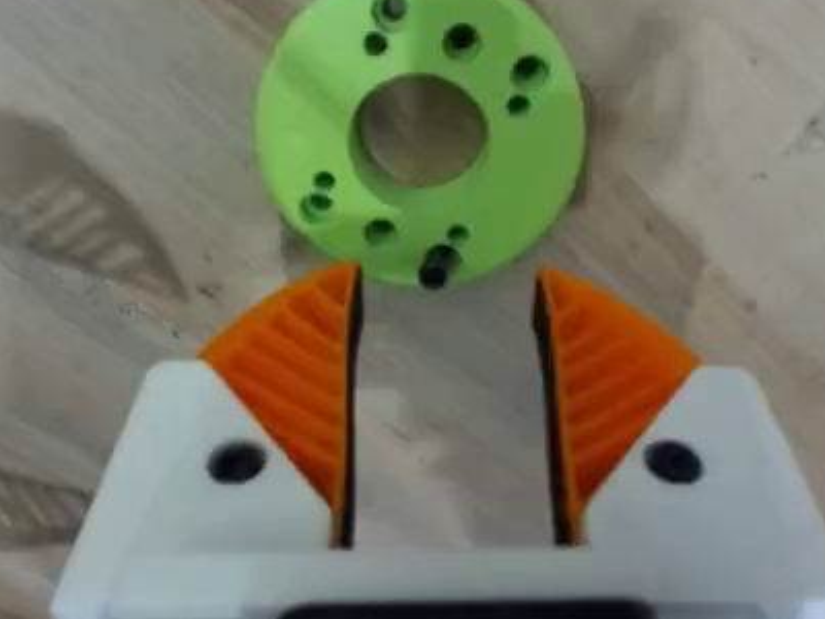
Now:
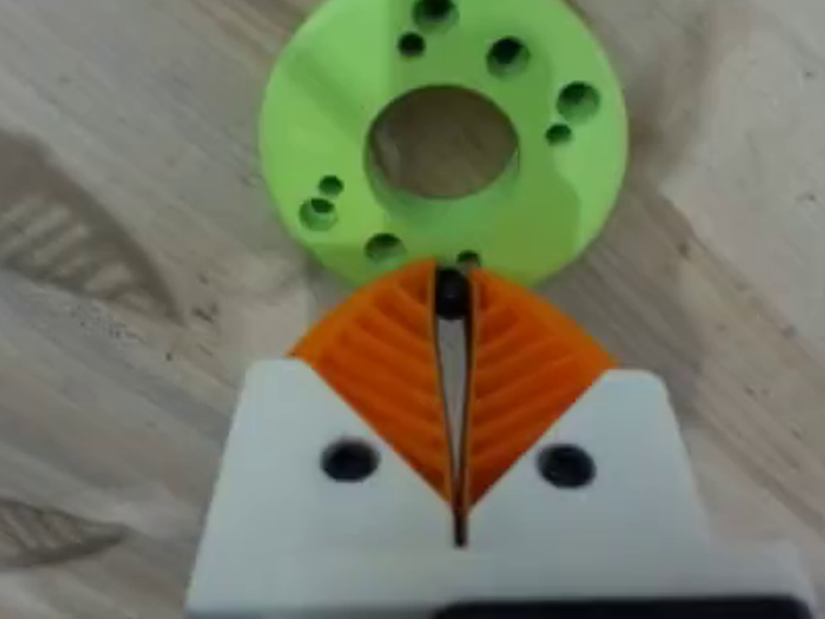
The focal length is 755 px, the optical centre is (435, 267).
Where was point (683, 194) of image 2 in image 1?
[645, 174]
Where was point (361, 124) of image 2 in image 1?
[345, 113]
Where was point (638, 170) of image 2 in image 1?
[602, 151]
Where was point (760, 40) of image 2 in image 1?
[708, 30]
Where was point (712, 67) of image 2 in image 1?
[666, 55]
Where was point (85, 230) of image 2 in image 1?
[100, 211]
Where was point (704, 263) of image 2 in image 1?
[667, 239]
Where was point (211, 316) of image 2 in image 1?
[214, 294]
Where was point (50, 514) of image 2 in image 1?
[61, 491]
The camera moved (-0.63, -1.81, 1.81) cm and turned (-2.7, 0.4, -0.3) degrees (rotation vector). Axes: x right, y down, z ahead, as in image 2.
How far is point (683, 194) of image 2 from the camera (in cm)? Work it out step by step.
In image 1: (645, 174)
Lens distortion: small
With the camera's turn undone = (645, 174) rotated by (2.7, -0.4, 0.3) degrees = (641, 139)
Shift in y = 139 - 194 = -55 px
Pixels from centre = 139 - 267 = -128 px
Depth = (focal length * move down - pixels from centre * move ahead) / shift = (755 * (-1.81) - (-128) * 1.81) / (-55) = (-1366.55 - (-231.68)) / (-55) = -1134.87 / (-55) = 20.6 cm
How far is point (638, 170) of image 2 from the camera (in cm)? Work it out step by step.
In image 1: (602, 151)
Lens distortion: small
With the camera's turn undone = (602, 151) rotated by (2.7, -0.4, 0.3) degrees = (599, 115)
Shift in y = 115 - 170 = -55 px
Pixels from centre = 115 - 267 = -152 px
Depth = (focal length * move down - pixels from centre * move ahead) / shift = (755 * (-1.81) - (-152) * 1.81) / (-55) = (-1366.55 - (-275.12)) / (-55) = -1091.43 / (-55) = 19.8 cm
